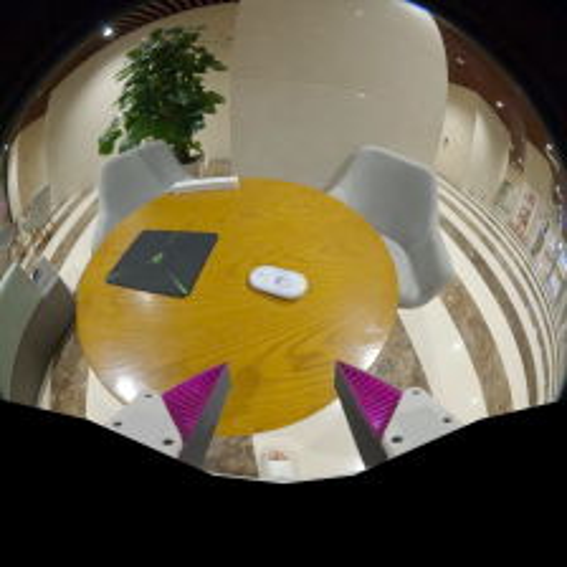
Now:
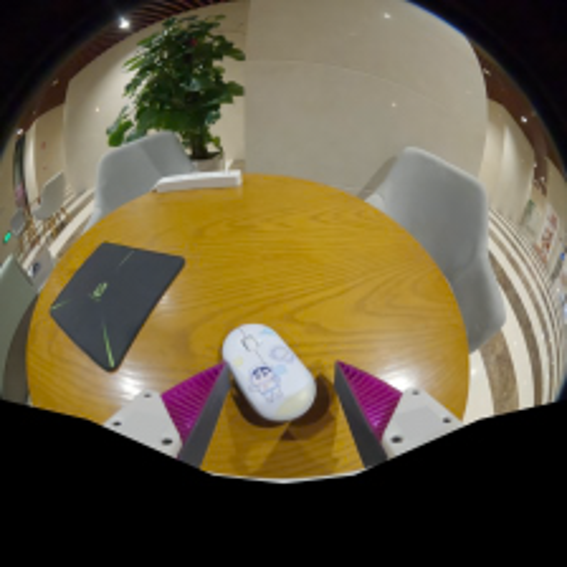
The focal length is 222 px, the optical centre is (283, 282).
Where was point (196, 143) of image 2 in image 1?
[179, 148]
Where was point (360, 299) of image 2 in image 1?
[323, 248]
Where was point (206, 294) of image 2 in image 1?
[237, 250]
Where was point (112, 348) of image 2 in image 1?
[183, 284]
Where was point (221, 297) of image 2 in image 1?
[247, 251]
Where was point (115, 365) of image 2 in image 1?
[188, 293]
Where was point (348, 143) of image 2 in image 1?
[314, 146]
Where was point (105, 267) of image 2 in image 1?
[154, 244]
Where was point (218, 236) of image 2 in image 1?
[235, 221]
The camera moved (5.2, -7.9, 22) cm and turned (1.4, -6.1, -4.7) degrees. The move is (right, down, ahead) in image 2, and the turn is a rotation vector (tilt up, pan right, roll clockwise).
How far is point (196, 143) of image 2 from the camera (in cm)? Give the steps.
Match in image 1: (179, 148)
Lens distortion: too large to triangulate
Depth ≈ 139.8 cm
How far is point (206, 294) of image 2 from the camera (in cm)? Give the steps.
Match in image 1: (237, 250)
Lens distortion: small
Corrected for the turn = (237, 250) rotated by (-1.4, 6.1, 4.7) degrees = (264, 253)
Shift in x = 264 - 206 = 58 px
Pixels from centre = 264 - 283 = -19 px
Depth = (focal length · move right - pixels from centre · move ahead) / shift = (222 · 5.2 - (-19) · 22) / 58 = (1154.4 - (-418)) / 58 = 1572.4 / 58 = 27.1 cm
